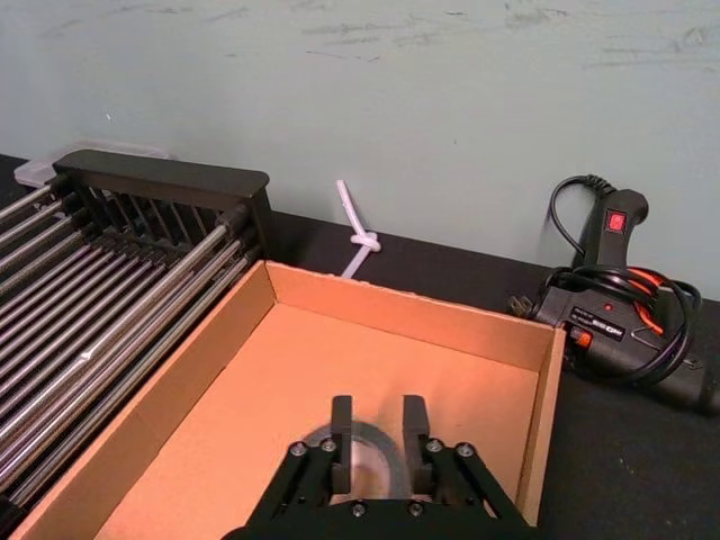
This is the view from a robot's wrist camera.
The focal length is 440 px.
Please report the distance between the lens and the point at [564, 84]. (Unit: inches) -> about 10.2 in
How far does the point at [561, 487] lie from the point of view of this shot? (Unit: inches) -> about 8.5 in
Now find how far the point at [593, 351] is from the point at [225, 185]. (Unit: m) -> about 0.253 m
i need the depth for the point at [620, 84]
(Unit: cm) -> about 24.6 cm
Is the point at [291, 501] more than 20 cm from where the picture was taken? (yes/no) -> no
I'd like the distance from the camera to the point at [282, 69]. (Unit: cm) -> about 33.5 cm
